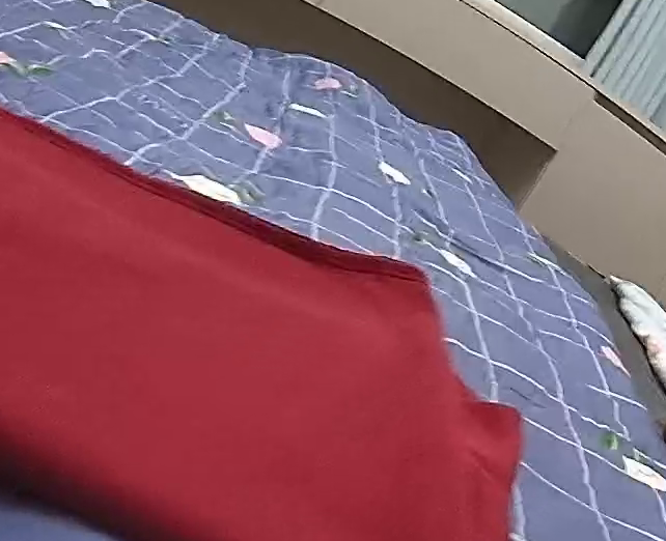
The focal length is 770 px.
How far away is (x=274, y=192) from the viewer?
0.622 m

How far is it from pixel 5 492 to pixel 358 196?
532mm

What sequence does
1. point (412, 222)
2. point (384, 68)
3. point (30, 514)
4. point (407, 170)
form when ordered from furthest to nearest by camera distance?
point (384, 68) > point (407, 170) > point (412, 222) > point (30, 514)

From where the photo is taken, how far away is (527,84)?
5.983ft

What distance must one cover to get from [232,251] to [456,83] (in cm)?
153.3

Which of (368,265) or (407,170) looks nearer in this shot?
(368,265)

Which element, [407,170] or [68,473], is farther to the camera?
[407,170]

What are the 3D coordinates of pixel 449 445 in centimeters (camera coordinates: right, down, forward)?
(4.6, 6.6, 29.5)

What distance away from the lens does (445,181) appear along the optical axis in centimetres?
102.2

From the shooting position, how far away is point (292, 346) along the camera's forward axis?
32.0 cm

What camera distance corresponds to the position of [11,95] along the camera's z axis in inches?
20.01

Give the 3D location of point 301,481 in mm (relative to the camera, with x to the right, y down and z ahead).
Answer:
(-9, 67, 240)

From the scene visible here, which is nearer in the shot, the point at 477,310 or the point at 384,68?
the point at 477,310

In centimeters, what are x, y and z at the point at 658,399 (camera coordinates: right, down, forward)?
(40.5, 14.3, 88.8)

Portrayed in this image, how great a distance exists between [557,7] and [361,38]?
3.314ft

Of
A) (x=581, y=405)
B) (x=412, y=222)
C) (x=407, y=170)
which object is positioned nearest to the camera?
(x=581, y=405)

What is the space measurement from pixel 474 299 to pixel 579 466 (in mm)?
194

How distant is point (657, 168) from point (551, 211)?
318 millimetres

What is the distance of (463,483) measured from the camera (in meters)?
0.276

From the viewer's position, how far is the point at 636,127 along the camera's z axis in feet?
6.122

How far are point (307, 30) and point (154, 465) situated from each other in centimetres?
177.7

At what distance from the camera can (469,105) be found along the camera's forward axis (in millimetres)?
1916

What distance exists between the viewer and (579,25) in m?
2.523
